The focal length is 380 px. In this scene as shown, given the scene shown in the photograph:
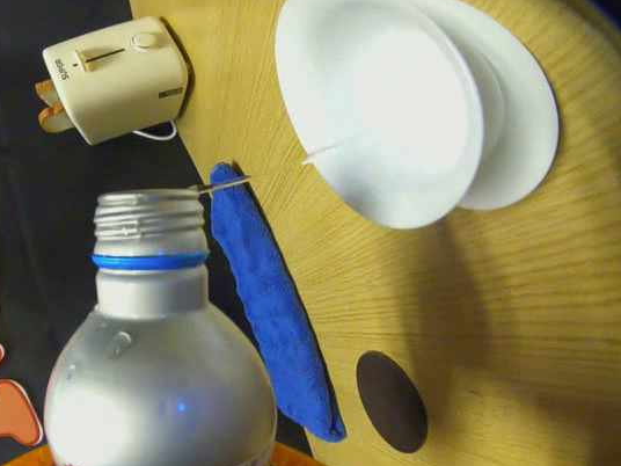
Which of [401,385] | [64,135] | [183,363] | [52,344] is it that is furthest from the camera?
[64,135]

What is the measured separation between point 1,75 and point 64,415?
2.040ft

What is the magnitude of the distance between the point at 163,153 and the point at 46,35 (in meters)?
0.313

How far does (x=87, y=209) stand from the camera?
0.471 metres

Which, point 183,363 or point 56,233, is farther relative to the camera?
point 56,233

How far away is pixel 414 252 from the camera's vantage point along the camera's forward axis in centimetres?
19.8

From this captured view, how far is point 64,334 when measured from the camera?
39.4 cm

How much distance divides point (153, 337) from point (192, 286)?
0.017 metres

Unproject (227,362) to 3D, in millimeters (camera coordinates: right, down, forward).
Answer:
(-19, 35, 83)

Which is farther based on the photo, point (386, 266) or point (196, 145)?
point (196, 145)

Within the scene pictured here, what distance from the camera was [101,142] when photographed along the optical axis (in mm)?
500

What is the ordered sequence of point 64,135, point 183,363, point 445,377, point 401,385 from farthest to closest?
point 64,135 → point 401,385 → point 445,377 → point 183,363

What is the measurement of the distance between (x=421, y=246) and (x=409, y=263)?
1.8 cm

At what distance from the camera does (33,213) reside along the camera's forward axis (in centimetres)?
43.4

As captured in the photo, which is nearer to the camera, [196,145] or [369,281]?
[369,281]

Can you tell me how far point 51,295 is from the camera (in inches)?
15.93

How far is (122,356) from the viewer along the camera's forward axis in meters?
0.070

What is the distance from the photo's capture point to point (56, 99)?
13.96 inches

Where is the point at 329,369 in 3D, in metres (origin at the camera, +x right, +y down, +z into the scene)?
(0.026, 0.149, 0.349)

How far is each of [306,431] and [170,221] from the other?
0.523 meters

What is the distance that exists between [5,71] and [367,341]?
0.643 m

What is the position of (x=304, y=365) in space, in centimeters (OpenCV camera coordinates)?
(0.0, 15.1, 35.9)

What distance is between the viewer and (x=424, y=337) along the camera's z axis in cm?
20.7
